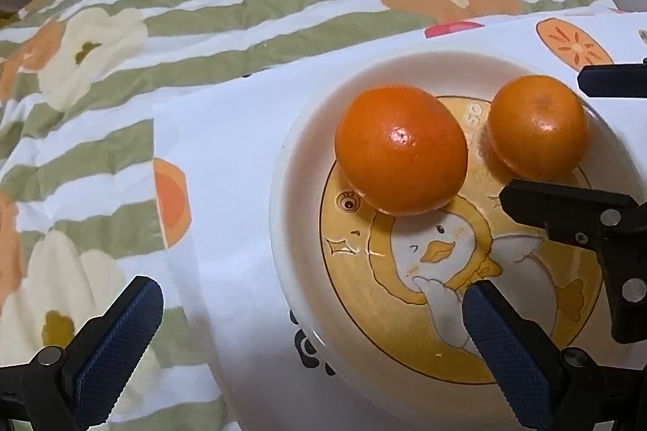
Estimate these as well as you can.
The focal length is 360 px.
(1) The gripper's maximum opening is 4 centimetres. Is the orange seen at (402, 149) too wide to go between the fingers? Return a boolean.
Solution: True
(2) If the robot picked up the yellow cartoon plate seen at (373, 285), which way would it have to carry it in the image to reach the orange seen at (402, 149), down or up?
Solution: up
